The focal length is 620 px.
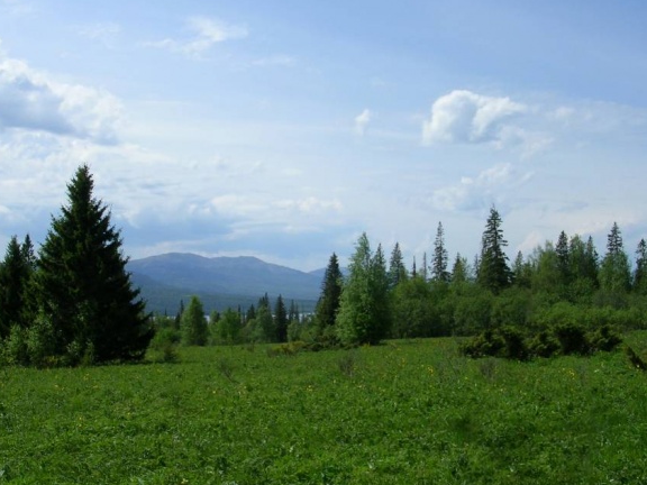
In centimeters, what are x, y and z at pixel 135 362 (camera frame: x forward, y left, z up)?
(3262, 980, -623)

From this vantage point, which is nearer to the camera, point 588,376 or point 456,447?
point 456,447

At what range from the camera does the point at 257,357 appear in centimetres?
3346

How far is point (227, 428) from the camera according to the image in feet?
42.1

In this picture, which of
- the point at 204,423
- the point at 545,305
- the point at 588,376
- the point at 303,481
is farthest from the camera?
the point at 545,305

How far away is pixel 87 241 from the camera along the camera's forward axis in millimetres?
32477

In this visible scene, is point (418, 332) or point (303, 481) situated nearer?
point (303, 481)

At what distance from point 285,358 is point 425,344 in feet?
48.1

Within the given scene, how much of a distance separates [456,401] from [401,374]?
5350 mm

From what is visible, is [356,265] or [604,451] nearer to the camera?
[604,451]

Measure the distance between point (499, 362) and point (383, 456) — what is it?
11.9 metres

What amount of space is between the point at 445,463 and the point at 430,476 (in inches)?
23.3

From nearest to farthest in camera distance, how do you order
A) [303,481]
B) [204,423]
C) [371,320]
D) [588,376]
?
[303,481] < [204,423] < [588,376] < [371,320]

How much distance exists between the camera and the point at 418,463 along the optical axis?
33.0ft

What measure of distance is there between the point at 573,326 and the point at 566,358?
2.54 meters

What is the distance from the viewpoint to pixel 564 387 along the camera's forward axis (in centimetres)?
1549

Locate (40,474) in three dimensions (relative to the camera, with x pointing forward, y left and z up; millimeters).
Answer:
(10180, 4572, -3755)

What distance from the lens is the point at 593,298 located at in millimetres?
70407

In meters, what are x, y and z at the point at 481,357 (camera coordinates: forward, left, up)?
(25.20, -6.35, -4.64)

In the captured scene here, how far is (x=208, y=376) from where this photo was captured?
71.9ft

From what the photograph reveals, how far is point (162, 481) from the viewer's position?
31.4 ft

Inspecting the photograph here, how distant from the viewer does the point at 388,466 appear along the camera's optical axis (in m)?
9.85

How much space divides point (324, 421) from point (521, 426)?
3.93 metres
